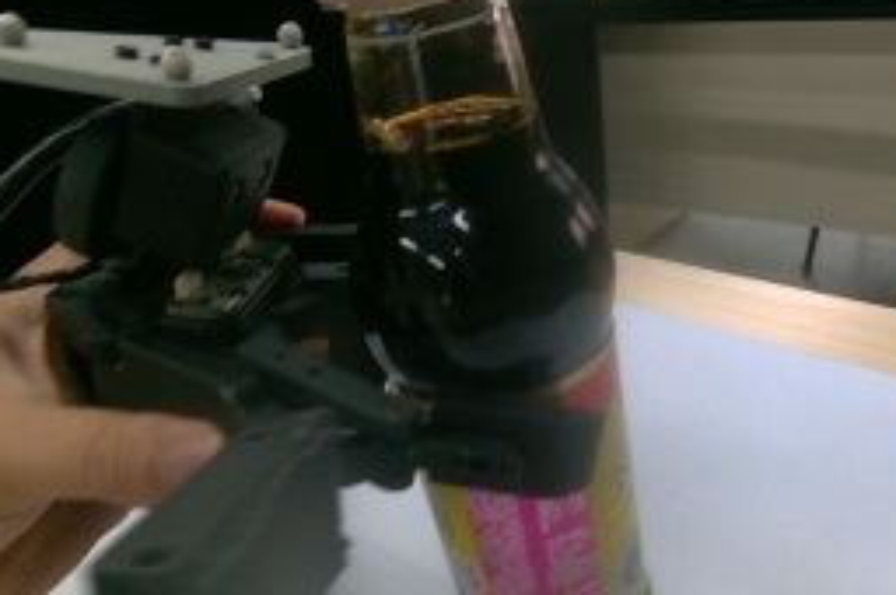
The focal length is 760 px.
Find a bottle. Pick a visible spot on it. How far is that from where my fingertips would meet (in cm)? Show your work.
Where the fingertips would meet: at (625, 442), depth ≈ 11.2 cm
Bottle: at (481, 271), depth ≈ 16.2 cm
Ahead = object depth - fingertip depth = 16.2 - 11.2 = 5.0 cm
Right of the fingertips ≈ -2.7 cm
Down from the fingertips ≈ -3.4 cm
Distance = √(ahead² + right² + down²) = √(5.0² + (-2.7)² + (-3.4)²) = 6.6 cm
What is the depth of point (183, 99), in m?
0.15
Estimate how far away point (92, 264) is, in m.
0.18
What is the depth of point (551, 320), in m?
0.17
